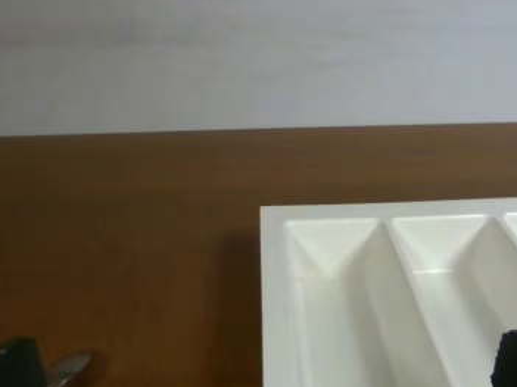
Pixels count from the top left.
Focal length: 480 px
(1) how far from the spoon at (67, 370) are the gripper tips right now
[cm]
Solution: 24.5
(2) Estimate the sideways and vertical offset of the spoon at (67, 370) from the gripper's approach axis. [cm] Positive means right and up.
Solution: [-12.6, -15.5]
